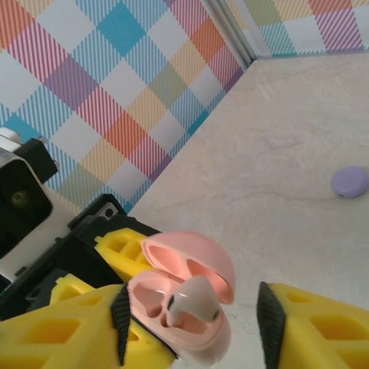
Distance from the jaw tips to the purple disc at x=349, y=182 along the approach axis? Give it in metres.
0.322 m

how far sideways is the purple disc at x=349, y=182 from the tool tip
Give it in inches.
Right: 9.0 in

